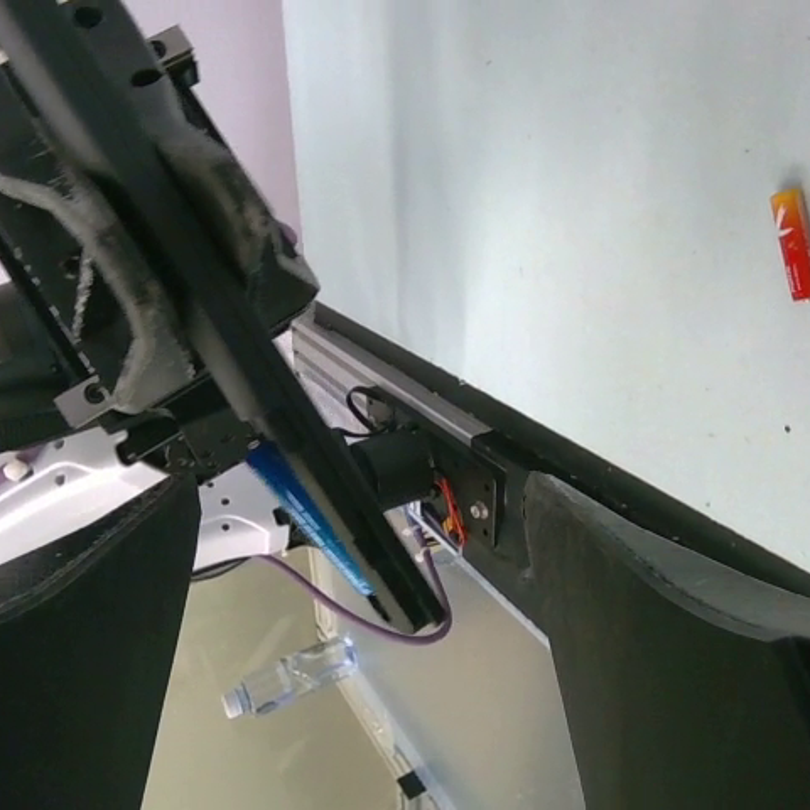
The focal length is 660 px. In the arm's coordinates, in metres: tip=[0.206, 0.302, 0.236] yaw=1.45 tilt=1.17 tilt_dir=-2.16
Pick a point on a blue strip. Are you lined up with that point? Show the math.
Blue strip: at (267, 463)
Going straight down, the gripper lands at: (361, 483)
Gap right in the picture ≈ -0.002 m
Gap up in the picture ≈ 0.010 m
Picture right, in the arm's axes = (cos(yaw), sin(yaw)) = (cos(1.45), sin(1.45)) = (0.121, 0.993)
Picture up, in the arm's axes = (-sin(yaw), cos(yaw)) = (-0.993, 0.121)
Move = gap right × picture right + gap up × picture up = -0.002 × (0.121, 0.993) + 0.010 × (-0.993, 0.121) = (-0.010, -0.001) m
Target = tip + move = (0.206, 0.302) + (-0.010, -0.001) = (0.196, 0.301) m
Distance to move = √((-0.010)² + (-0.001)²) = 0.010 m
Lined up (within 0.02 m)? 0.010 < 0.02, so yes
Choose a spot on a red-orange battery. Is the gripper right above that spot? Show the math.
Red-orange battery: at (788, 203)
Going straight down, the gripper lands at: (361, 483)
Gap right in the picture ≈ -0.052 m (as if seen from straight overhead; perspective puts the point's pixel right of the landing spot)
Gap up in the picture ≈ 0.039 m
Picture right, in the arm's axes = (cos(yaw), sin(yaw)) = (cos(1.45), sin(1.45)) = (0.121, 0.993)
Picture up, in the arm's axes = (-sin(yaw), cos(yaw)) = (-0.993, 0.121)
Move = gap right × picture right + gap up × picture up = -0.052 × (0.121, 0.993) + 0.039 × (-0.993, 0.121) = (-0.045, -0.047) m
Target = tip + move = (0.206, 0.302) + (-0.045, -0.047) = (0.161, 0.255) m
Distance to move = √((-0.045)² + (-0.047)²) = 0.065 m
Lined up (within 0.02 m)? 0.065 ≥ 0.02, so no
